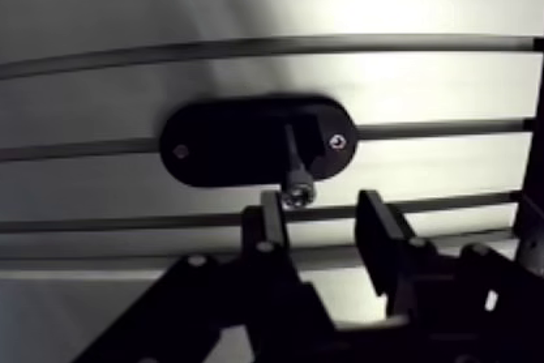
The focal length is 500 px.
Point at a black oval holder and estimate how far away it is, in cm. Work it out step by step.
Pixel: (215, 146)
Opposite edges: (158, 150), (355, 150)
Apparent span = 355 − 158 = 197 px
Actual span ≈ 10.4 cm
Distance from the camera = focal length × actual span ÷ apparent span = 500 × 10.4 ÷ 197 = 26.4 cm
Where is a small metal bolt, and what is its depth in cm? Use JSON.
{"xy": [295, 169], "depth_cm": 23.1}
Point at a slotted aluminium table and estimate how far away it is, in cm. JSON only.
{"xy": [202, 4], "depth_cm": 23.7}
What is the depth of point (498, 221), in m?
0.294
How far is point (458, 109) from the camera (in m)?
0.261
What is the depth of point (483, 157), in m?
0.274
